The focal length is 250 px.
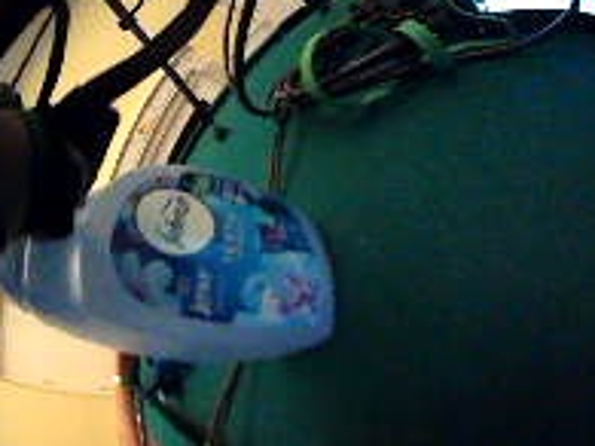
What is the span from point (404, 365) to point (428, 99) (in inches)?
5.87

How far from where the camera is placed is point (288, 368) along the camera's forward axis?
13.5 centimetres

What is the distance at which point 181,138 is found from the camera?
204.9cm

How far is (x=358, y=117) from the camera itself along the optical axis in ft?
0.572

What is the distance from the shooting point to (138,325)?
0.062 meters

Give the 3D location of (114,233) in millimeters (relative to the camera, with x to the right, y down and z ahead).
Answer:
(-58, 0, 66)

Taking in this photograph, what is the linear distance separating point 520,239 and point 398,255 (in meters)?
0.056

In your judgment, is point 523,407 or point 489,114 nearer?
point 523,407

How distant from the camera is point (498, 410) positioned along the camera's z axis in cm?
4.8

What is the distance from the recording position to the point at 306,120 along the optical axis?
0.241 meters

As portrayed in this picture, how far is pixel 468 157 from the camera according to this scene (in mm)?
98

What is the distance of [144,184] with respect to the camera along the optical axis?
87 mm

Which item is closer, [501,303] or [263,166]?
[501,303]

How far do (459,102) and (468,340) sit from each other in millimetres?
124

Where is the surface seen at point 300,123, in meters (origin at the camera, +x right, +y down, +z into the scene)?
(0.001, -0.103, 0.249)

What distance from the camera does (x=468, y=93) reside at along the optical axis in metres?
0.110

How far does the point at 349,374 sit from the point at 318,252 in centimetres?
6.6

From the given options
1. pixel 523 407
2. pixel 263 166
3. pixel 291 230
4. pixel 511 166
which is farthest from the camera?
pixel 263 166

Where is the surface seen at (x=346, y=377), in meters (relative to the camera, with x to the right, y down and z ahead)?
(0.023, 0.074, 0.103)

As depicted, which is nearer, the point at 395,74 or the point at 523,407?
the point at 523,407

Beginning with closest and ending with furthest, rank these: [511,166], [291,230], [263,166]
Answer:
[511,166], [291,230], [263,166]

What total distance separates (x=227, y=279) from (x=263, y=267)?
19 mm

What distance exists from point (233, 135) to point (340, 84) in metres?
0.385
